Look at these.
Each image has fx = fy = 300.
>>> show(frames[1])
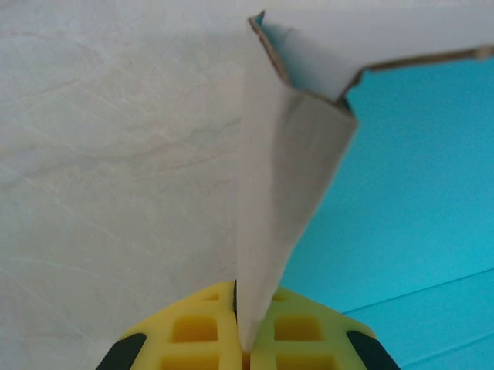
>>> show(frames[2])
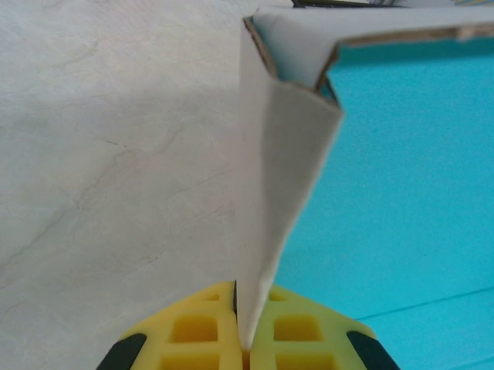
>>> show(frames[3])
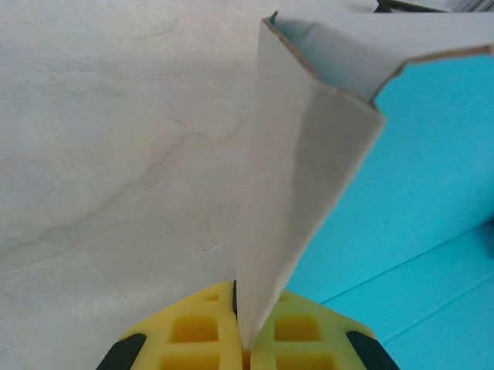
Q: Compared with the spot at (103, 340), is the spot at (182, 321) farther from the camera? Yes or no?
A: No.
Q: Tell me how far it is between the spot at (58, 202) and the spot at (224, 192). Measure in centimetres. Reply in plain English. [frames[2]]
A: About 13.5 centimeters.
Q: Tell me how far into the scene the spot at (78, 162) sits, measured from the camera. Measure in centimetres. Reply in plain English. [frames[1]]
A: Somewhere near 15.5 centimeters.
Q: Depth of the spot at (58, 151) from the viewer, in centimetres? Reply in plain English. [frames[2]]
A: Roughly 25.3 centimeters.
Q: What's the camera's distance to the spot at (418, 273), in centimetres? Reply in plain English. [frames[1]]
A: I'd say 14.8 centimeters.
